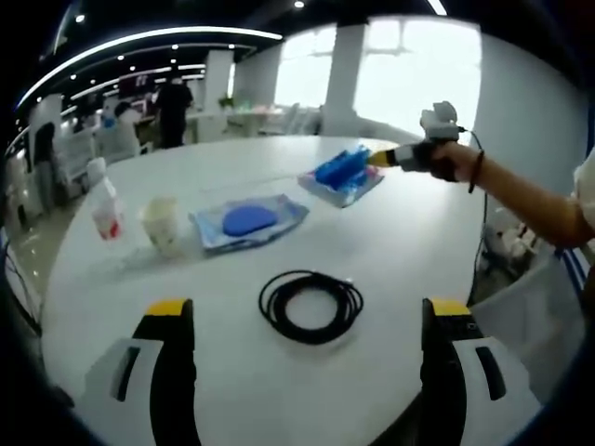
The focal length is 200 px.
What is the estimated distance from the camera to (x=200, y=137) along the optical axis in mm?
2519

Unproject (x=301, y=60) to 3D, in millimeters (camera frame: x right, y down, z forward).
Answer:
(-78, -3149, 3039)

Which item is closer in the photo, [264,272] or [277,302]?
[277,302]

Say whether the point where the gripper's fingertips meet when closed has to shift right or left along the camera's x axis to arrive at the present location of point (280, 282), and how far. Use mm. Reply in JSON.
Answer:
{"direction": "left", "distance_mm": 32}

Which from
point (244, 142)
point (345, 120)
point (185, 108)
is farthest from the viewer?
point (185, 108)

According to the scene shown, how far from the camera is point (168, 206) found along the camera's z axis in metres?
0.254

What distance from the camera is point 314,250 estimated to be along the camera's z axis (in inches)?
12.89

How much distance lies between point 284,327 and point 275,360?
4.2 centimetres

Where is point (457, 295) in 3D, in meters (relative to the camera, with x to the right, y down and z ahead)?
(0.271, 0.139, 0.254)

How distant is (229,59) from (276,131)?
3.890 m

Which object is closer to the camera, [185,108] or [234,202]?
[234,202]

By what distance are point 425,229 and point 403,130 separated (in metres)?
2.196

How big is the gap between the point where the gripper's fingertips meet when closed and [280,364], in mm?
113

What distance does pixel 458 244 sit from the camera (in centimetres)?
38.9

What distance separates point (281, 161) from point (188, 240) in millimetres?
493

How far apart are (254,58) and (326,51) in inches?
111.47

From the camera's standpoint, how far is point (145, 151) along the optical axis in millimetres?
1588

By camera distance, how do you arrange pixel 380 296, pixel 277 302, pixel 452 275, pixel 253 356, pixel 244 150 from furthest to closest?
pixel 244 150
pixel 452 275
pixel 380 296
pixel 277 302
pixel 253 356

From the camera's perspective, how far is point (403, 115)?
203.2 cm

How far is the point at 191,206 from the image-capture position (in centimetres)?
38.6

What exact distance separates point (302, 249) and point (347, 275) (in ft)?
0.281

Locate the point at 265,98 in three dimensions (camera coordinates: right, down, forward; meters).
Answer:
(-0.996, -2.959, 4.203)

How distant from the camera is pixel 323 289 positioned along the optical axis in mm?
261

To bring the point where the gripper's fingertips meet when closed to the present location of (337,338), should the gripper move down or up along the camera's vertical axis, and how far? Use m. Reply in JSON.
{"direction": "down", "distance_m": 0.090}

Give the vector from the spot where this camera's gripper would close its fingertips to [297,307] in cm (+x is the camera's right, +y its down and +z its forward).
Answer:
(-0.8, 6.2, 10.7)

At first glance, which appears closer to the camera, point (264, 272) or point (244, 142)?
point (264, 272)

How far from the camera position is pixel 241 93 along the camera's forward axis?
192.21 inches
